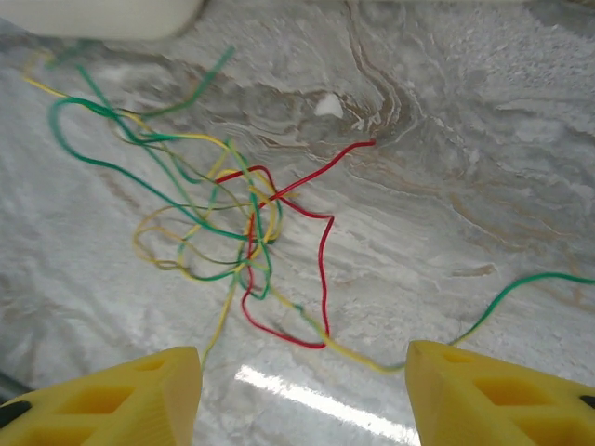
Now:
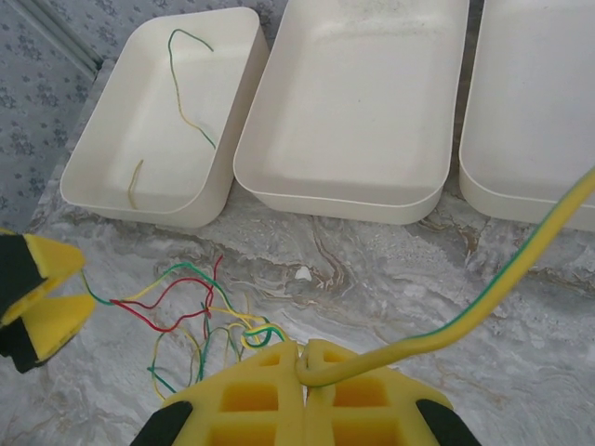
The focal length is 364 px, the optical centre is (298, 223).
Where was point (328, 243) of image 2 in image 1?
[376, 52]
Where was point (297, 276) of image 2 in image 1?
[318, 111]
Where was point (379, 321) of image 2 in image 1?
[463, 184]
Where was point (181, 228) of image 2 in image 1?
[141, 45]
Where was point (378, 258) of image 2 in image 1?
[470, 74]
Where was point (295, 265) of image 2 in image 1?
[315, 92]
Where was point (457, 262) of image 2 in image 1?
out of view
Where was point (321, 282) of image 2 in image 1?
[359, 119]
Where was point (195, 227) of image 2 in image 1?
[156, 38]
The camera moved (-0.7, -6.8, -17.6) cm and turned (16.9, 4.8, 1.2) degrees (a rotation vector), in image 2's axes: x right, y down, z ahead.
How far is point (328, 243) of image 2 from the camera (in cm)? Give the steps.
In image 1: (376, 52)
Lens distortion: small
With the camera's turn undone = (376, 52) rotated by (-16.9, -4.8, -1.2) degrees = (337, 170)
Shift in y = 170 - 243 = -73 px
Pixels from centre = 170 - 223 = -53 px
Depth = (focal length * move down - pixels from centre * move ahead) / shift = (364 * (-6.8) - (-53) * (-17.6)) / (-73) = (-2475.2 - 932.8) / (-73) = -3408 / (-73) = 46.7 cm
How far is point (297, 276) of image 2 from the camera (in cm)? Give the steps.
In image 1: (318, 111)
Lens distortion: small
With the camera's turn undone = (318, 111) rotated by (-16.9, -4.8, -1.2) degrees = (286, 222)
Shift in y = 222 - 276 = -54 px
Pixels from centre = 222 - 223 = -1 px
Depth = (focal length * move down - pixels from centre * move ahead) / shift = (364 * (-6.8) - (-1) * (-17.6)) / (-54) = (-2475.2 - 17.6) / (-54) = -2492.8 / (-54) = 46.2 cm
